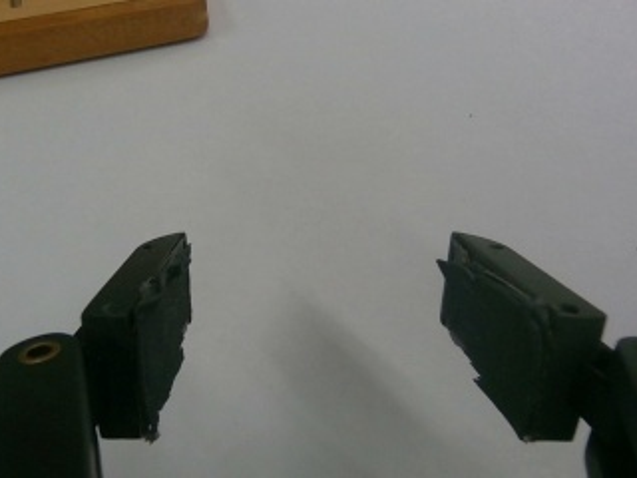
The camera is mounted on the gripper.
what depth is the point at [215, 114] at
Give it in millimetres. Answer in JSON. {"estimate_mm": 191}
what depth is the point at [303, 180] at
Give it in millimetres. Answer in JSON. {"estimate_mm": 176}
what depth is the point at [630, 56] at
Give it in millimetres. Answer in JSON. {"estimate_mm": 238}
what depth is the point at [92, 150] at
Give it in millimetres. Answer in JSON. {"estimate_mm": 174}
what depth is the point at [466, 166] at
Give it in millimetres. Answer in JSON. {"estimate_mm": 188}
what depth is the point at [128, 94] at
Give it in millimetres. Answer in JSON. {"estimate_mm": 193}
